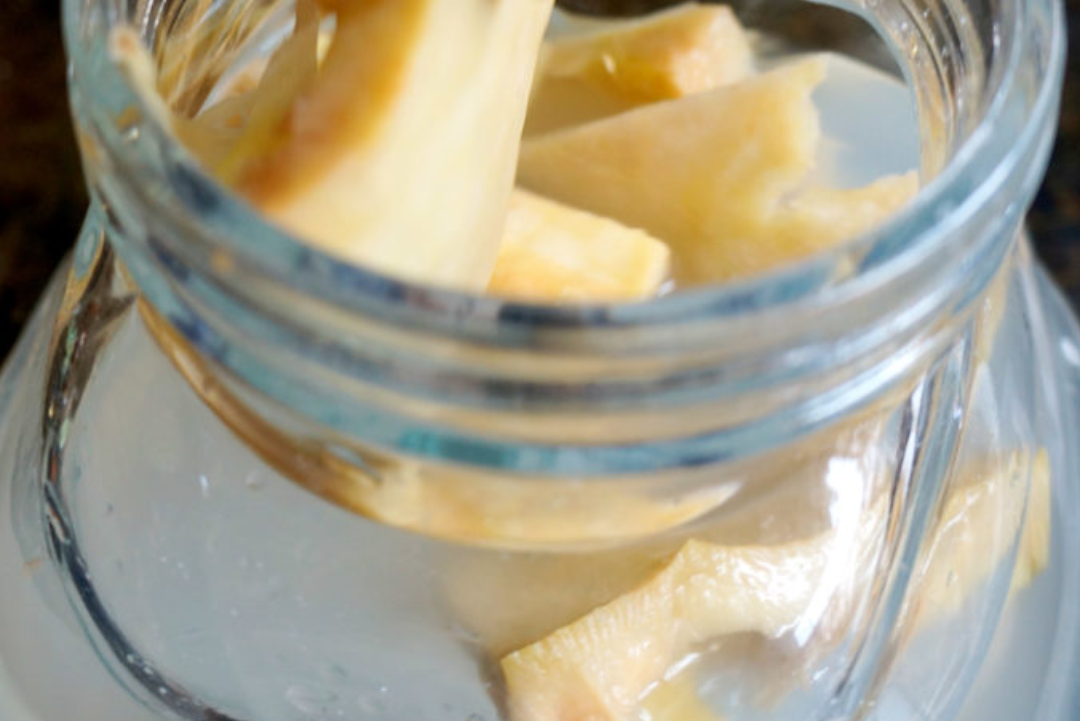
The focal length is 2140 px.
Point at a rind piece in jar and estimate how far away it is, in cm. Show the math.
Position in the image: (713, 176)
Opposite edges: (521, 163), (914, 189)
Size in the image = √((914 − 521)² + (189 − 163)²) = 394 px
Physical size ≈ 5.2 cm
Depth = focal length × physical size / size in the image = 2140 × 5.2 / 394 = 28.2 cm
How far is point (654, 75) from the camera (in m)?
0.30
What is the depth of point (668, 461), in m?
0.21
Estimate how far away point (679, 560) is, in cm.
25.0
